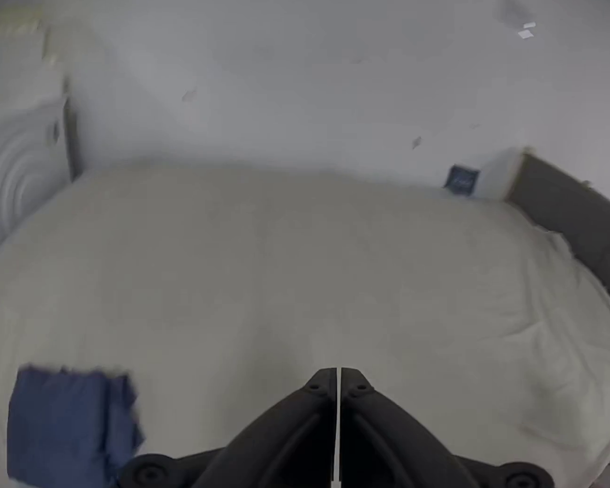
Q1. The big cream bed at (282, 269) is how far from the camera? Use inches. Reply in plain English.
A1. The camera is 20.3 inches from the big cream bed at (282, 269).

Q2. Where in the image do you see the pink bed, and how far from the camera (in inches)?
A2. I don't see a pink bed.

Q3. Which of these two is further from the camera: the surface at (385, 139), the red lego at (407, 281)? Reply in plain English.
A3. The camera can't see the red lego from here.

